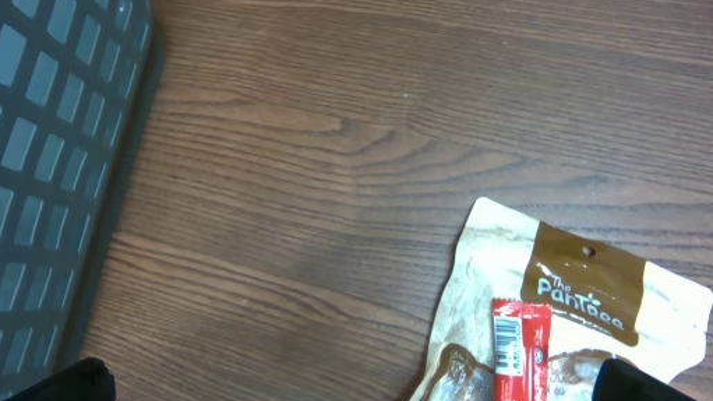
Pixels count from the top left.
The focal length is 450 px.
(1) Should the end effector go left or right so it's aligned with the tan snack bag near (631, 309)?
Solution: right
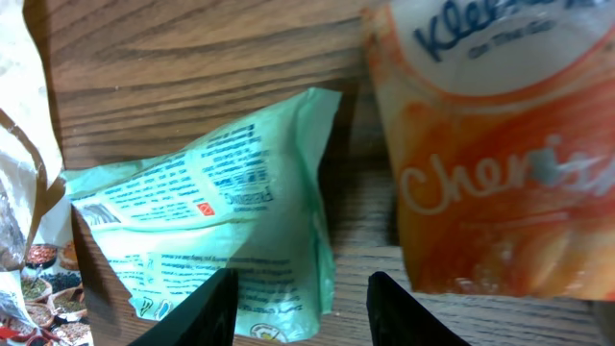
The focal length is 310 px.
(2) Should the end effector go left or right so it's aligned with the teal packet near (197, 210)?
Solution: left
